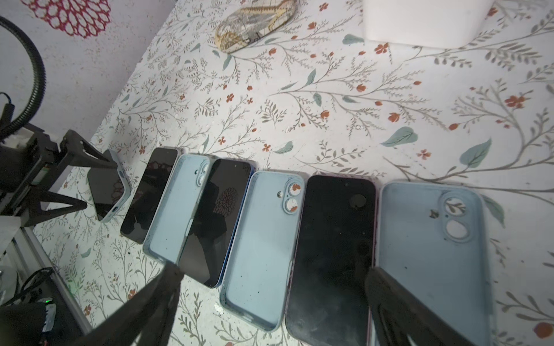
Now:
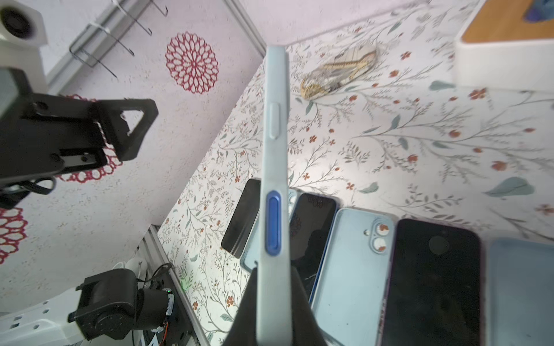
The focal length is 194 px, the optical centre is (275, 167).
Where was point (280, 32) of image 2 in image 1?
out of view
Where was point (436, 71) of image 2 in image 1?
[349, 24]
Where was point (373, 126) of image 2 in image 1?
[290, 82]
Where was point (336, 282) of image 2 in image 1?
[249, 251]
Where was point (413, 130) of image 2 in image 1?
[326, 85]
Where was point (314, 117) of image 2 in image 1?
[232, 73]
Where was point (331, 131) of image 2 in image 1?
[249, 88]
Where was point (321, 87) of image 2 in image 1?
[237, 36]
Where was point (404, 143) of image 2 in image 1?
[318, 99]
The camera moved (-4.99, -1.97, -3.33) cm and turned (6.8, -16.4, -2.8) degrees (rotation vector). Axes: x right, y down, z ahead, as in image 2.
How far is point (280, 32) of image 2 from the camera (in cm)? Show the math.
Same point in image 1: out of view, so can't triangulate
Depth ≈ 67.6 cm
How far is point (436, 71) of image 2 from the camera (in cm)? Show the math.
Same point in image 1: (349, 24)
Lens distortion: small, but non-square pixels can throw off triangulation
Depth ≈ 30.0 cm
